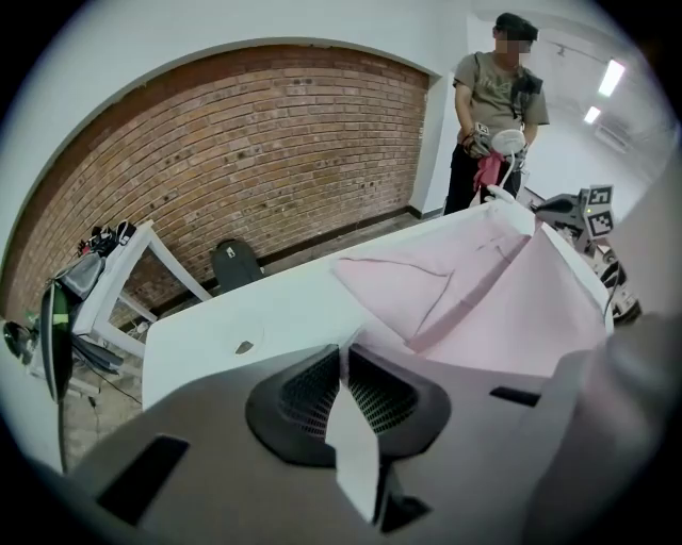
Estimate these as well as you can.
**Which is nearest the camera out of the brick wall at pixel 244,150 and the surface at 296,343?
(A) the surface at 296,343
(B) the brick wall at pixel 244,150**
A

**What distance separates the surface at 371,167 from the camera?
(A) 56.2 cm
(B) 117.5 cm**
B

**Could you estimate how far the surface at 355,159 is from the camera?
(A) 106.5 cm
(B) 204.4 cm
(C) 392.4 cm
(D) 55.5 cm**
A

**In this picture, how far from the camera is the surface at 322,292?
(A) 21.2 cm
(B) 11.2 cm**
A

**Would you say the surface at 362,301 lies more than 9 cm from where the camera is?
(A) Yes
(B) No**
A

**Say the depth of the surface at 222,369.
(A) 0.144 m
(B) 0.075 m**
A

